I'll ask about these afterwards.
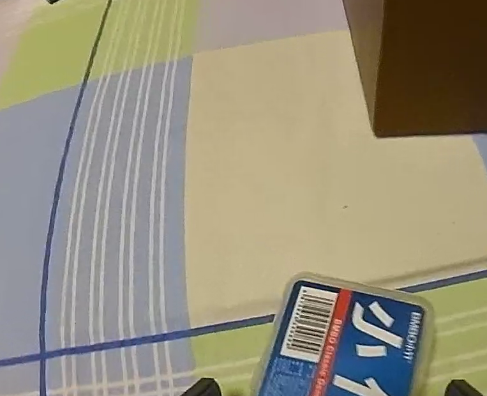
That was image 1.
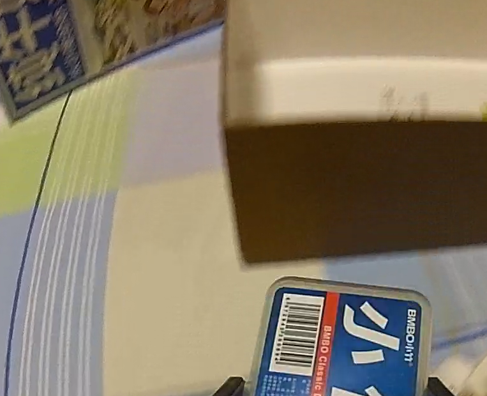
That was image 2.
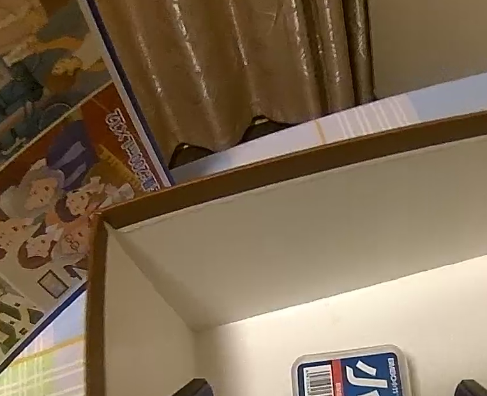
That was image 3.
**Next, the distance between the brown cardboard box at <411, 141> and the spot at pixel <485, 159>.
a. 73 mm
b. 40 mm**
b.

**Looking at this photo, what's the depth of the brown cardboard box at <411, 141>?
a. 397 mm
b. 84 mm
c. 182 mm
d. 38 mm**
c.

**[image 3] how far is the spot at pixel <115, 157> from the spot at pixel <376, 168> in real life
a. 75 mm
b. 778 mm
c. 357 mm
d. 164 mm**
d.

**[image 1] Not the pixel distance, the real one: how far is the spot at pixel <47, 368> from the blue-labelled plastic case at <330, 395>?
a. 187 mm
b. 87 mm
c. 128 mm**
c.

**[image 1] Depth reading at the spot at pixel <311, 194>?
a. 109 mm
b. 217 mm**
b.

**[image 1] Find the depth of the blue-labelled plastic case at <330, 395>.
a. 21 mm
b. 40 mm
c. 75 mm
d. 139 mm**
d.

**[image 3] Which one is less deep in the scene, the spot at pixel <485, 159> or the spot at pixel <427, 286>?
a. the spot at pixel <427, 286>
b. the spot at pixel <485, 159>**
b.

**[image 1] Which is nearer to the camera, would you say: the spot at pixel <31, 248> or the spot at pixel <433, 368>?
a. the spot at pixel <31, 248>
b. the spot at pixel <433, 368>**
b.

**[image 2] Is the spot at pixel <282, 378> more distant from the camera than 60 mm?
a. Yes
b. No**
a.

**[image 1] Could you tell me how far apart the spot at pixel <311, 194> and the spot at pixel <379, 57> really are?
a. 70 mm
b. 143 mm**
a.

